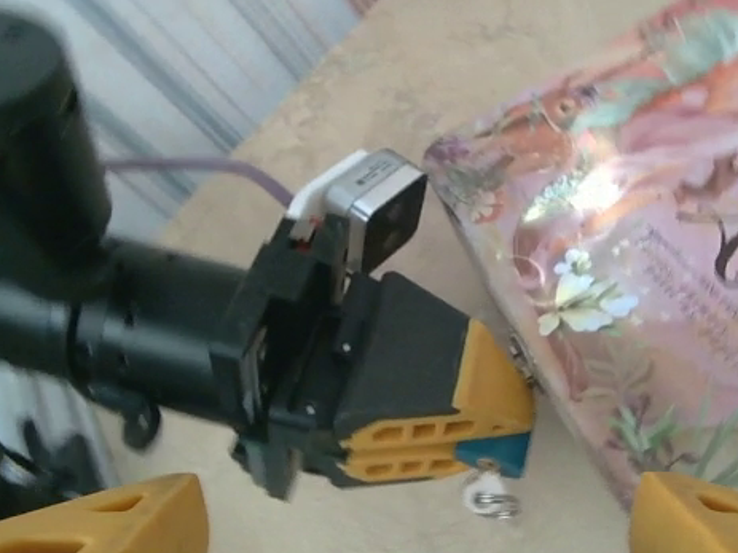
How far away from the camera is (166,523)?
84mm

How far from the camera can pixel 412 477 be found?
0.23 m

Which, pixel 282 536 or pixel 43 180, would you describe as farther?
pixel 282 536

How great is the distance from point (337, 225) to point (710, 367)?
0.13 metres

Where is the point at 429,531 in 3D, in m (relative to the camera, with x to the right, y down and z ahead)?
(0.030, 0.125, 0.305)

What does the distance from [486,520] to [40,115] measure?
0.24 m

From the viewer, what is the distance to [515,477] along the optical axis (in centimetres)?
21.8

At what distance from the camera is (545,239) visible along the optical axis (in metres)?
0.24

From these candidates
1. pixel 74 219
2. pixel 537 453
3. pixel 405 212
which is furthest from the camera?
pixel 537 453

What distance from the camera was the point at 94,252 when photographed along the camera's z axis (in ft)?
0.69

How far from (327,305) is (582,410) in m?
0.09

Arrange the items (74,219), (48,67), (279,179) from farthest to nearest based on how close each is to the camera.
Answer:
1. (279,179)
2. (74,219)
3. (48,67)

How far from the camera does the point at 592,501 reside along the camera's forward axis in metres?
0.27

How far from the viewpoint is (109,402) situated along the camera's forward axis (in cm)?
22.1

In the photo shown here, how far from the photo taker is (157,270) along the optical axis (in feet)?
0.72

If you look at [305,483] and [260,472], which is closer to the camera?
[260,472]

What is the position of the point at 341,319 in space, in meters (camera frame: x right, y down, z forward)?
(-0.009, 0.015, 0.218)

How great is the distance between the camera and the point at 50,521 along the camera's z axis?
0.258ft

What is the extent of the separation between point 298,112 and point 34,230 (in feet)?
1.51

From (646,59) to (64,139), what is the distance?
0.23 meters

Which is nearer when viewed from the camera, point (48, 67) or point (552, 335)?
point (48, 67)

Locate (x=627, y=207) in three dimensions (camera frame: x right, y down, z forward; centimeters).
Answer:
(9.7, -2.6, 22.8)

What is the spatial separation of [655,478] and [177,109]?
2.183 ft
